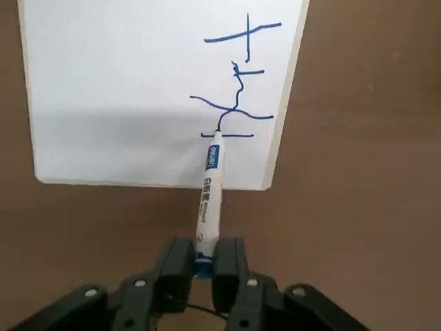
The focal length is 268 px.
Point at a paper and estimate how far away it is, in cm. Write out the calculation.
Position in the image: (137, 83)
Edge pixels: (28, 94), (289, 94)
Size in pixels = 289 - 28 = 261 px
Physical size: about 22.2 cm
Depth = focal length * physical size / size in pixels = 268 * 22.2 / 261 = 22.8 cm
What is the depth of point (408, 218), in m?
0.353
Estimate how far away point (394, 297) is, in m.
0.408
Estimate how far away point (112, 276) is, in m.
0.283
